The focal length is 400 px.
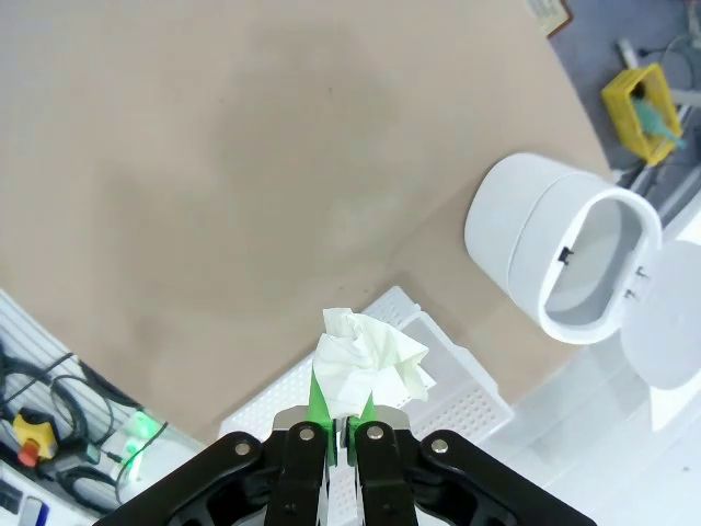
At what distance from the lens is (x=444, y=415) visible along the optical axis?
47.7 centimetres

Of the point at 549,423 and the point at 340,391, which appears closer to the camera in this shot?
the point at 340,391

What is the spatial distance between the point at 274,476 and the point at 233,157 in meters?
0.28

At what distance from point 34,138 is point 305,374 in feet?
1.18

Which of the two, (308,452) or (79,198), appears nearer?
(308,452)

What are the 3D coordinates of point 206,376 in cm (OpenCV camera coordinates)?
(-15.8, 11.4, 40.9)

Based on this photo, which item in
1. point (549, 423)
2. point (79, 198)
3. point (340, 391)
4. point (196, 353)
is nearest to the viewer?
point (340, 391)

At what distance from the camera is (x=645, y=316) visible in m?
0.27

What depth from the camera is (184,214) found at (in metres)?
0.33

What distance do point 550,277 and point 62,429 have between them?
2.679 feet

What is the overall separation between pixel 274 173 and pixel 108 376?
0.30 m

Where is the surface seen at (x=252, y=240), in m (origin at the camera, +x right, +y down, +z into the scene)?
(-0.088, -0.029, 0.352)

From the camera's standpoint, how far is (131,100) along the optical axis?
0.911ft

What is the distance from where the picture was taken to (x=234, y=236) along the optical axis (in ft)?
1.14

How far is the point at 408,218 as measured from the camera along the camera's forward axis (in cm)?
36.9

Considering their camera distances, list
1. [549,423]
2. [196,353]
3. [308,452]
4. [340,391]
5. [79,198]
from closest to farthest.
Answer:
[308,452]
[340,391]
[79,198]
[196,353]
[549,423]

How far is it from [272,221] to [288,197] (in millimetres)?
27

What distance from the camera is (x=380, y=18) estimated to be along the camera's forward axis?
0.934ft

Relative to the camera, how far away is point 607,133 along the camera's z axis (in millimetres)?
1302

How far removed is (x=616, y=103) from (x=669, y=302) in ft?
4.57

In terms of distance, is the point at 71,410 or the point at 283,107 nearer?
the point at 283,107

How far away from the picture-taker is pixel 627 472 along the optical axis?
1.03 meters

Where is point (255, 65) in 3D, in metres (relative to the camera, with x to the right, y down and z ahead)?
(-0.077, -0.168, 0.287)
